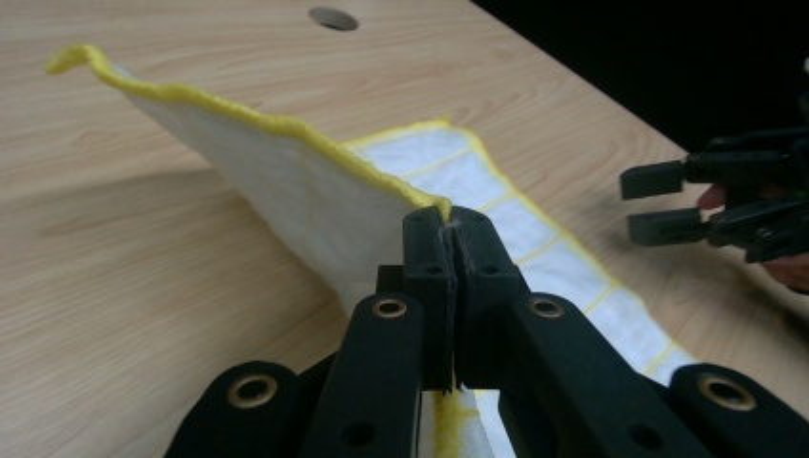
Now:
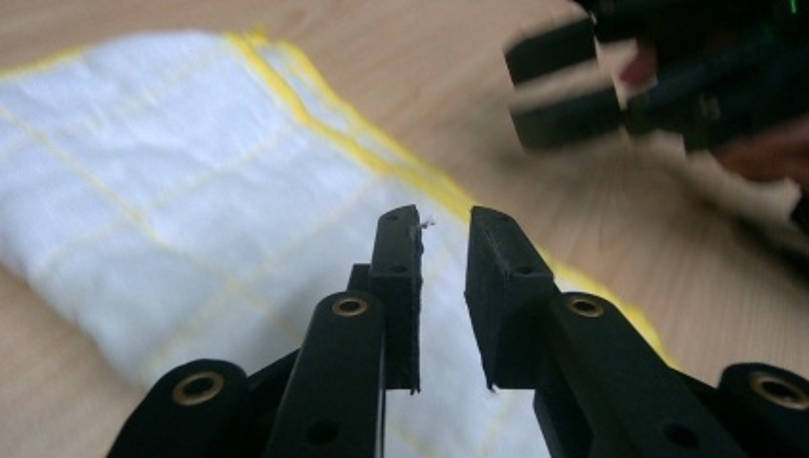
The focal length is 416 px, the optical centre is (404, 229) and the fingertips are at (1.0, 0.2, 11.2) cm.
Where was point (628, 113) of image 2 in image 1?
[707, 227]
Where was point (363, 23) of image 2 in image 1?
[507, 122]
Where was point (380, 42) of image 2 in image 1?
[519, 137]
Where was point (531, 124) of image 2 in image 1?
[640, 224]
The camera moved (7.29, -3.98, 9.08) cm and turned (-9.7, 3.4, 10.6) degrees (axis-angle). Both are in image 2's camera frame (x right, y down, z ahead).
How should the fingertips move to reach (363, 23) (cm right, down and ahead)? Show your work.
In image 1: (507, 122)
Lens distortion: small
Without the rotation = (507, 122) rotated by (9.7, -3.4, -10.6) degrees = (458, 29)
Disparity in x = 458 - 363 = 95 px
Pixels from centre = 458 - 404 = 54 px
Depth = (focal length * move right - pixels from centre * move ahead) / disparity = (416 * 7.29 - 54 * 9.08) / 95 = (3032.64 - 490.32) / 95 = 2542.32 / 95 = 26.8 cm
Right of the camera = (x - centre x) * depth / focal length = (363 - 404) * 26.8 / 416 = -2.6 cm
Down from the camera = (y - centre y) * depth / focal length = (23 - 229) * 26.8 / 416 = -13.3 cm
Offset = (right, down, depth) - fingertips = (-2.6, -13.3, 26.8) - (1.0, 0.2, 11.2) = (-3.6, -13.5, 15.6) cm
Between the fingers? no
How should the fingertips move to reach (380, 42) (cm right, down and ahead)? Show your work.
In image 1: (519, 137)
Lens distortion: small
Without the rotation = (519, 137) rotated by (9.7, -3.4, -10.6) degrees = (472, 43)
Disparity in x = 472 - 380 = 92 px
Pixels from centre = 472 - 404 = 68 px
Depth = (focal length * move right - pixels from centre * move ahead) / disparity = (416 * 7.29 - 68 * 9.08) / 92 = (3032.64 - 617.44) / 92 = 2415.2 / 92 = 26.3 cm
Right of the camera = (x - centre x) * depth / focal length = (380 - 404) * 26.3 / 416 = -1.5 cm
Down from the camera = (y - centre y) * depth / focal length = (42 - 229) * 26.3 / 416 = -11.8 cm
Offset = (right, down, depth) - fingertips = (-1.5, -11.8, 26.3) - (1.0, 0.2, 11.2) = (-2.5, -12.0, 15.1) cm
Between the fingers? no
